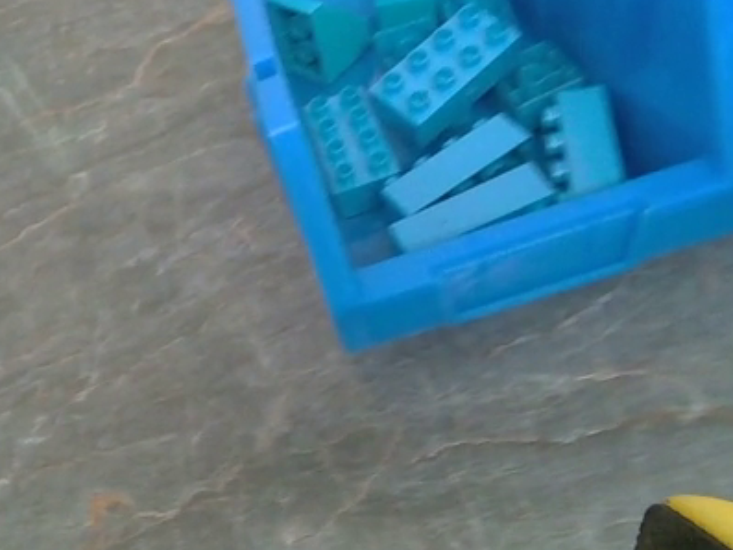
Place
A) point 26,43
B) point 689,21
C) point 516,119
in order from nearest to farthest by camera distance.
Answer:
1. point 689,21
2. point 516,119
3. point 26,43

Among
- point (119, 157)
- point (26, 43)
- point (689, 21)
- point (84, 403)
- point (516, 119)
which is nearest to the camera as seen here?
point (689, 21)

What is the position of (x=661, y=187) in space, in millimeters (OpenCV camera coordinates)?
(99, -30, 257)

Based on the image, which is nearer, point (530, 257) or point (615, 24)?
point (530, 257)

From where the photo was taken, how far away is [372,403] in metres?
0.293

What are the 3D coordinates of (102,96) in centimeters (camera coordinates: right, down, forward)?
(-16.6, -11.2, 43.9)

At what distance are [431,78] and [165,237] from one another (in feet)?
0.498

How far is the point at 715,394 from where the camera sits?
27.4cm

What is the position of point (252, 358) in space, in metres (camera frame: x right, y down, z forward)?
(-0.050, 0.037, 0.313)

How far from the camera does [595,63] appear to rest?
13.07 inches

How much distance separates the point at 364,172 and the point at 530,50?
100 millimetres

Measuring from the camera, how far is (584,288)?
12.05 inches

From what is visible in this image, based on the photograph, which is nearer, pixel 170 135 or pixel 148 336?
pixel 148 336

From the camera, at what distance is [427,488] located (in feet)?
0.887

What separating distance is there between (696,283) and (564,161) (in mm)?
69

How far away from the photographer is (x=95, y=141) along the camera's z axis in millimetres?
416

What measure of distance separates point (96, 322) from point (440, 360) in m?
0.165

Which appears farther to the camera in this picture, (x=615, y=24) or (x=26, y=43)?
(x=26, y=43)

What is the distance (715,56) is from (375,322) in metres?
0.139

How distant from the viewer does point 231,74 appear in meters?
0.427

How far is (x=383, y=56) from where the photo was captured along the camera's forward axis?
15.16 inches

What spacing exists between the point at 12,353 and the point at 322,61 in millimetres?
218

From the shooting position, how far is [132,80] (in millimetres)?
444
